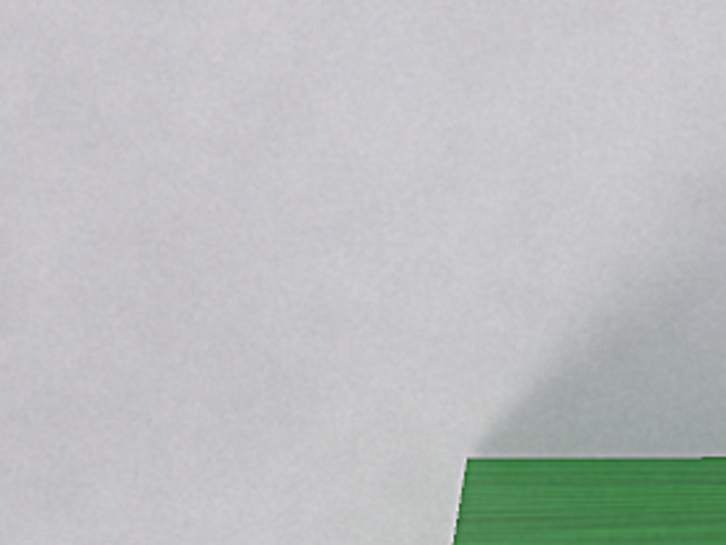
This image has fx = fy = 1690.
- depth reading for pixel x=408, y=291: 29 centimeters
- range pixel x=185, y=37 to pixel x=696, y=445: 11 centimeters
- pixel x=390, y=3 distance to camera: 28 centimeters
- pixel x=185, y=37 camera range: 28 centimeters
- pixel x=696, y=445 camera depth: 28 centimeters
